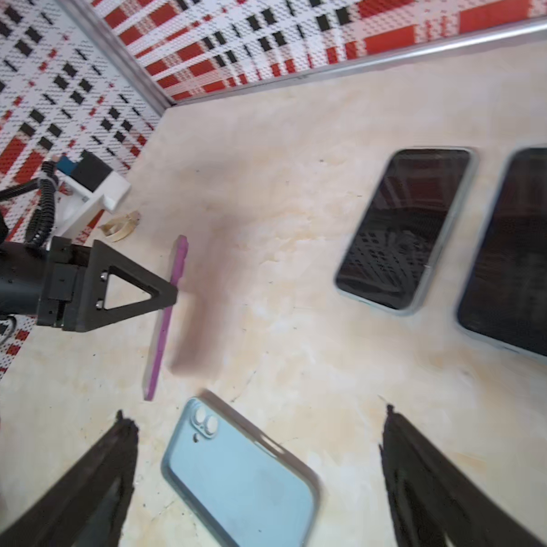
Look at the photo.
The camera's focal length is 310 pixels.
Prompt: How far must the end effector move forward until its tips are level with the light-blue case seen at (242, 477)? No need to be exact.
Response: about 0.09 m

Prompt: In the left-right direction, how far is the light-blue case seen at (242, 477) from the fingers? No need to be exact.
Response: left: 0.01 m

